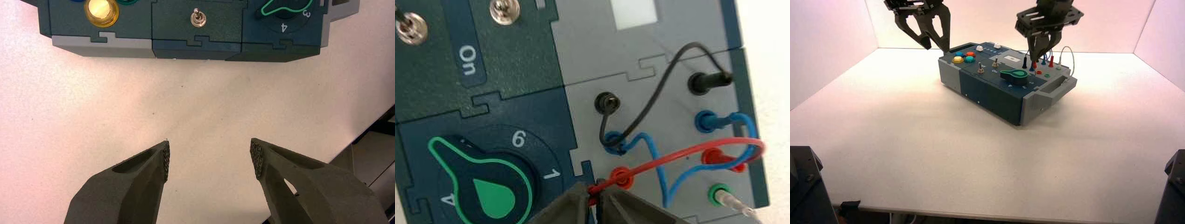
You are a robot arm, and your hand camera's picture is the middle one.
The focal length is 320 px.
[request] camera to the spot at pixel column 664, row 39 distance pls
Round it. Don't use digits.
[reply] nineteen centimetres
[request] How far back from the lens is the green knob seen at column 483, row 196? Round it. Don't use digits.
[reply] sixteen centimetres
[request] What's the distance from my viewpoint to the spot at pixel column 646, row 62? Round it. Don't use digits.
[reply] nineteen centimetres
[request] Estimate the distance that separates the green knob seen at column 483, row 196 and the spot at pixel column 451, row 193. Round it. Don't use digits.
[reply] three centimetres
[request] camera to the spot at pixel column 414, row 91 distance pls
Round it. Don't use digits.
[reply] seventeen centimetres
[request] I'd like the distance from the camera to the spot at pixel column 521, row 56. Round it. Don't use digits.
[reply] eighteen centimetres
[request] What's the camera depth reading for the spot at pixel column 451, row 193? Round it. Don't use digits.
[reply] eighteen centimetres
